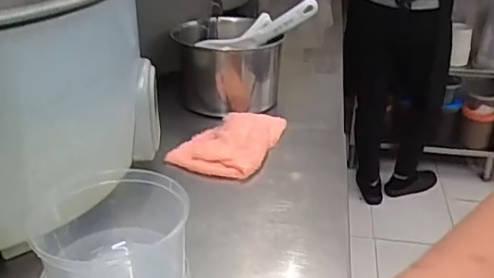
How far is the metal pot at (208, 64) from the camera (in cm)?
90.9
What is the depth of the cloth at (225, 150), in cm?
76.2
